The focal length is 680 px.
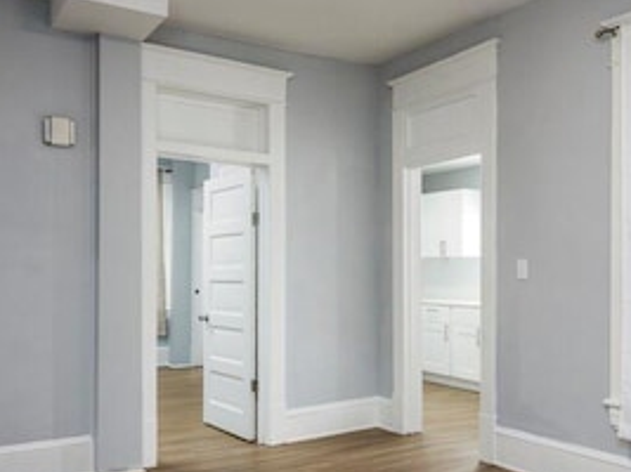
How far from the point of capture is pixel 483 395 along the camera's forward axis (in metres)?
4.35

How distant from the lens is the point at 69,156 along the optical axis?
4157 mm

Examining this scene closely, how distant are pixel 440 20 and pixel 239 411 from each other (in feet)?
10.1

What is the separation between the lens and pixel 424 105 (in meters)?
4.97

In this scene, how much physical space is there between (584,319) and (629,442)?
26.9 inches

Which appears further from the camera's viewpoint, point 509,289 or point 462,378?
point 462,378

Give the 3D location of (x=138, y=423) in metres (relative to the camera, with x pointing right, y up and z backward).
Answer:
(-1.08, -1.16, -4.15)

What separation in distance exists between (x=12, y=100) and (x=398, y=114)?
2.66 metres

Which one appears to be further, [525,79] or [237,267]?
[237,267]

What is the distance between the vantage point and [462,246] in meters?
7.49

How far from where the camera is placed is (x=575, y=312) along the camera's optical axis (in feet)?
12.4

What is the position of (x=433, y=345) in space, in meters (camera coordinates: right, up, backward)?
(1.33, -1.24, -7.50)

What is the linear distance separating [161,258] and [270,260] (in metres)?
4.75

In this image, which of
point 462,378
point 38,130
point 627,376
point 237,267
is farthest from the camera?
point 462,378

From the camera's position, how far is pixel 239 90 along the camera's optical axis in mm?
4759

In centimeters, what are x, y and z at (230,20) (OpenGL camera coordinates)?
(-54, 138, -446)

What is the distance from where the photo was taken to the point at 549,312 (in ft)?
12.9

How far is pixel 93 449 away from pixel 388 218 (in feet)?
8.70

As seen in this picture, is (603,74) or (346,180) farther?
(346,180)

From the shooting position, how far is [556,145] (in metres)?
3.93

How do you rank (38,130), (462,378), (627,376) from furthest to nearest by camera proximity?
(462,378)
(38,130)
(627,376)

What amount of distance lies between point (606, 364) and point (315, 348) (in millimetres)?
2151

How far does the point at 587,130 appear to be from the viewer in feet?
12.3
